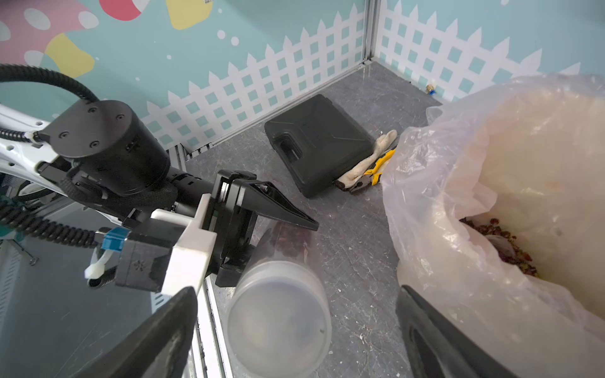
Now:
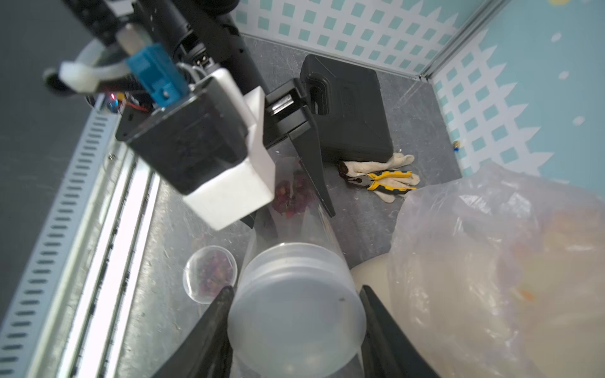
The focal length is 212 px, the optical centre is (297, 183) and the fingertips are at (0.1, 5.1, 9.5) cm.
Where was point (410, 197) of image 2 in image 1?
[383, 180]
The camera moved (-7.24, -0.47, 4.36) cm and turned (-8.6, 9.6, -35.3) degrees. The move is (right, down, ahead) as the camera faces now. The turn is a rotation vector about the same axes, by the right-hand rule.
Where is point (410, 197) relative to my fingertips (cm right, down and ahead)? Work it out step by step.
Match in image 1: (383, 180)
Lens distortion: small
With the camera's turn undone = (383, 180) rotated by (8.6, -9.6, 35.3) degrees = (342, 188)
Disparity in x = 342 - 410 = -68 px
Pixels from centre = 342 - 297 = 45 px
Depth = (focal length * move right - pixels from centre * move ahead) / disparity = (212 * (-7.24) - 45 * 4.36) / (-68) = (-1534.88 - 196.2) / (-68) = -1731.08 / (-68) = 25.5 cm
Right of the camera ≈ 13.6 cm
Down from the camera ≈ 1.5 cm
From the fingertips = (right, down, depth) - fingertips = (13.6, 1.5, 25.5) - (0.1, 5.1, 9.5) = (13.5, -3.6, 16.0) cm
Between the fingers? no
